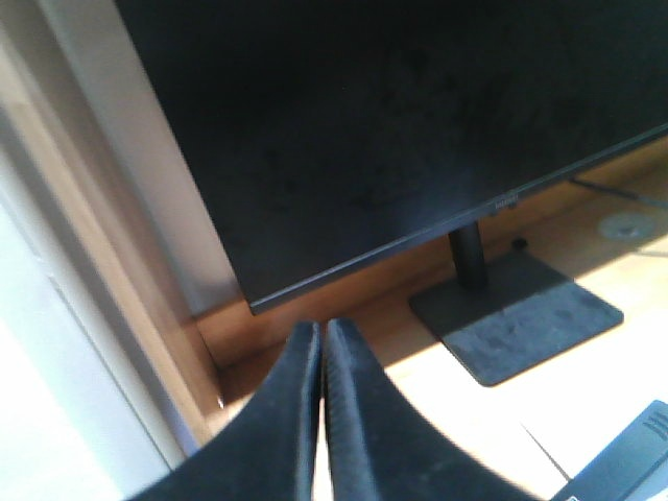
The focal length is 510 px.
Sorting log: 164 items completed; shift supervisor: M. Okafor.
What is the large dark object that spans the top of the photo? A black monitor
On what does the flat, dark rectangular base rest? On the wooden desk
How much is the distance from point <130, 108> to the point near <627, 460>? I'd say 528 millimeters.
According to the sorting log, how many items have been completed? The log states that 164 items have been completed.
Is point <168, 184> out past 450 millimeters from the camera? Yes.
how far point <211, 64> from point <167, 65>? It comes to 32 millimeters.
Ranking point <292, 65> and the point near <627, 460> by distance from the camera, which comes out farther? My answer is point <292, 65>.
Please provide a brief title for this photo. A Tilted View of a Desk Workspace
